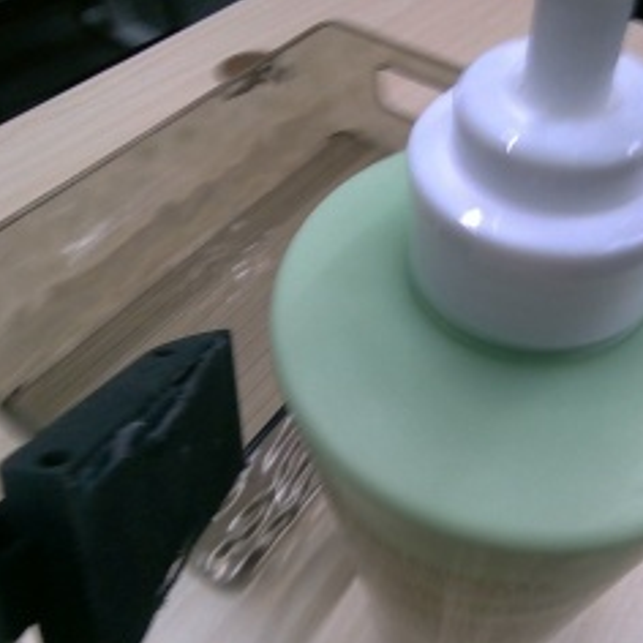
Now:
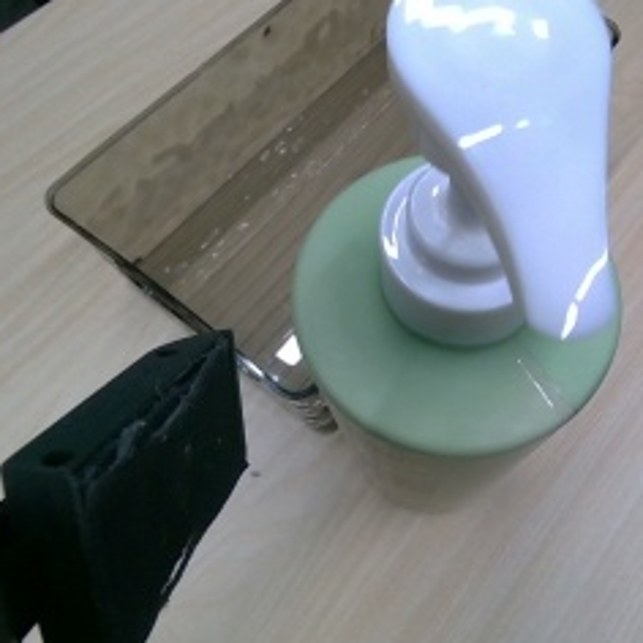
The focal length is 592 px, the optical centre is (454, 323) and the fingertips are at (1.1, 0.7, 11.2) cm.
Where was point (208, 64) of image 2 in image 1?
[109, 158]
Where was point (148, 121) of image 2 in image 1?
[30, 220]
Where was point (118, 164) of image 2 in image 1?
out of view
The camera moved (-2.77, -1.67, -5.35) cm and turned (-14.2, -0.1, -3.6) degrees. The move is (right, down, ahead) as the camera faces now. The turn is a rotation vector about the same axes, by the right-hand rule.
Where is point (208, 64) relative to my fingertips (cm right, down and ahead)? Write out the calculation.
In image 1: (109, 158)
Lens distortion: small
Without the rotation = (109, 158) rotated by (14.2, 0.1, 3.6) degrees = (88, -40)
Disparity in x = 88 - 208 = -120 px
Pixels from centre = 88 - 454 = -366 px
Depth = (focal length * move right - pixels from centre * move ahead) / disparity = (592 * (-2.77) - (-366) * (-5.35)) / (-120) = (-1639.84 - 1958.1) / (-120) = -3597.94 / (-120) = 30.0 cm
Right of the camera ~ -12.6 cm
Down from the camera ~ -13.3 cm
From the fingertips = (right, down, depth) - fingertips = (-12.6, -13.3, 30.0) - (1.1, 0.7, 11.2) = (-13.7, -14.0, 18.8) cm
If I closed now, would that point be between the fingertips? no
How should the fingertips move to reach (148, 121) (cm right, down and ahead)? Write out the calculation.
In image 1: (30, 220)
Lens distortion: small
Without the rotation = (30, 220) rotated by (14.2, 0.1, 3.6) degrees = (8, 29)
Disparity in x = 8 - 148 = -140 px
Pixels from centre = 8 - 454 = -446 px
Depth = (focal length * move right - pixels from centre * move ahead) / disparity = (592 * (-2.77) - (-446) * (-5.35)) / (-140) = (-1639.84 - 2386.1) / (-140) = -4025.94 / (-140) = 28.8 cm
Right of the camera ~ -15.1 cm
Down from the camera ~ -9.9 cm
From the fingertips = (right, down, depth) - fingertips = (-15.1, -9.9, 28.8) - (1.1, 0.7, 11.2) = (-16.2, -10.6, 17.6) cm
If I closed now, would that point be between the fingertips? no
